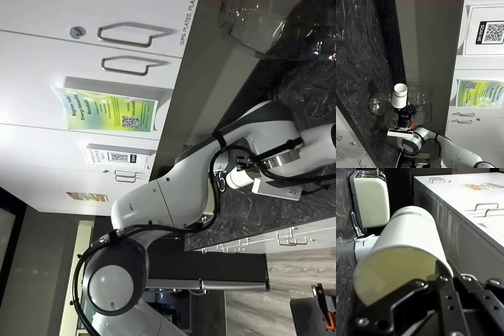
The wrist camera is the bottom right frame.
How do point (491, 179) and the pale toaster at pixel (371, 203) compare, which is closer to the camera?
It looks like the pale toaster at pixel (371, 203) is nearer.
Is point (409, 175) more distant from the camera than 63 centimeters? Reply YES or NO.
YES
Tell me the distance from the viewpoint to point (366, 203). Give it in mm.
Roughly 854 millimeters.
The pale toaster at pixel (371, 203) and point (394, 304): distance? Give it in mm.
It comes to 842 millimeters.
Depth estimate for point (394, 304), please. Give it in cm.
It's about 9.6 centimeters away.
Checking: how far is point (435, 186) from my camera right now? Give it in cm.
Estimated at 123.6 centimeters.
